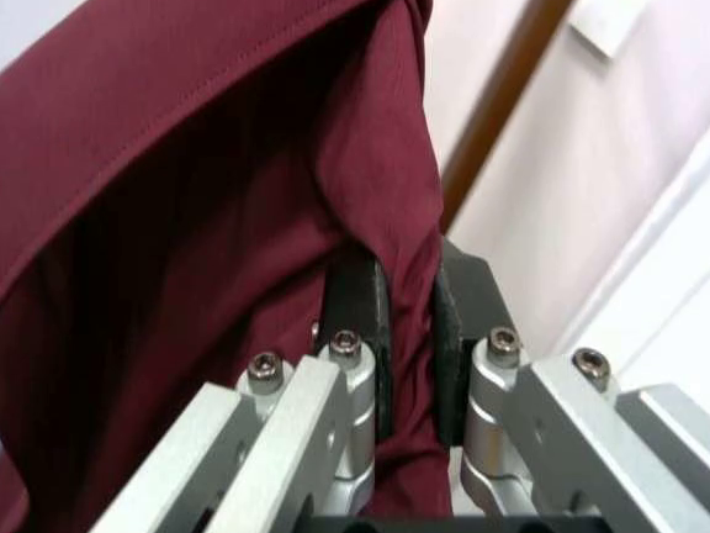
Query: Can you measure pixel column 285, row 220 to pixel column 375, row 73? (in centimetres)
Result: 5.0 centimetres
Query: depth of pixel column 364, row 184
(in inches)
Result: 4.8 inches
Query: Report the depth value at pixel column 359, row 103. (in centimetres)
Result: 12.2 centimetres
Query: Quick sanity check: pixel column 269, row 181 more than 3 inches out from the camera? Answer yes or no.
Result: yes
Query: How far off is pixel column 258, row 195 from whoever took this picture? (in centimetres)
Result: 14.4 centimetres
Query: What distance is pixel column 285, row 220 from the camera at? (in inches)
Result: 5.6 inches
